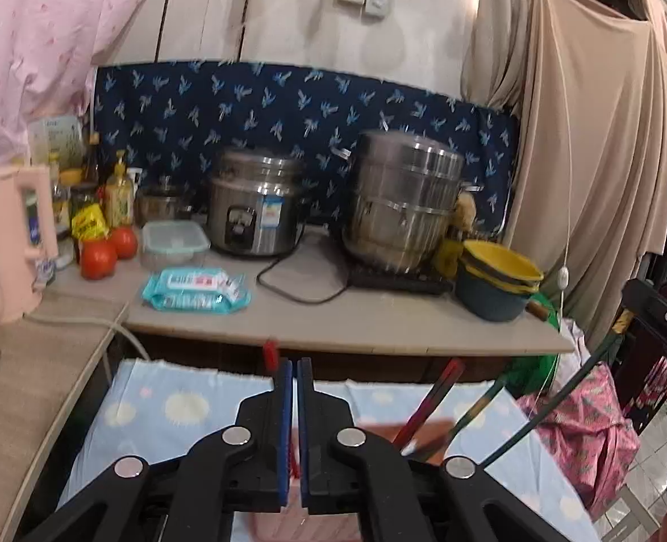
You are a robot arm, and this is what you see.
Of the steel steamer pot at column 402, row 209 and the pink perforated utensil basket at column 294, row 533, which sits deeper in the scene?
steel steamer pot

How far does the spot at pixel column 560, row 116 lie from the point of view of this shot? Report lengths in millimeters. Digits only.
914

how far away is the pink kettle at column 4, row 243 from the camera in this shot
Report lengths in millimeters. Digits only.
345

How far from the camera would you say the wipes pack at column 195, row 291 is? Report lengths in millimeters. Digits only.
590

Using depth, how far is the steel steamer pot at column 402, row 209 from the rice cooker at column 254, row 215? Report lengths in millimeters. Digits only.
335

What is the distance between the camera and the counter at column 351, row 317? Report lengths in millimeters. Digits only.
695

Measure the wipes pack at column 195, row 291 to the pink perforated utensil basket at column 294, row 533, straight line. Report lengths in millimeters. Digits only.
449

